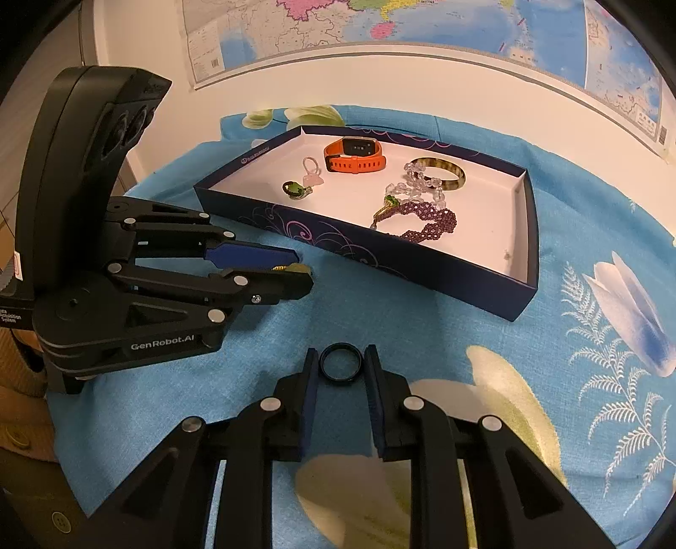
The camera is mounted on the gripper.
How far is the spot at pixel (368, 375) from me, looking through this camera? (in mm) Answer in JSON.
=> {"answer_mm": 102}
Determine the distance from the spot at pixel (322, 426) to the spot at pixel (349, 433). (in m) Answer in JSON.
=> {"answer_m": 0.013}
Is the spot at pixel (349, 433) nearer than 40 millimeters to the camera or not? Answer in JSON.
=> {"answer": false}
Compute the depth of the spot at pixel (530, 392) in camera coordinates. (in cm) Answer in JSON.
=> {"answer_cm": 10.2}
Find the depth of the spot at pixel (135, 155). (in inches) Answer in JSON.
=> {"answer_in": 32.8}
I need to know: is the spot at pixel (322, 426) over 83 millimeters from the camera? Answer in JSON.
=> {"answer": true}
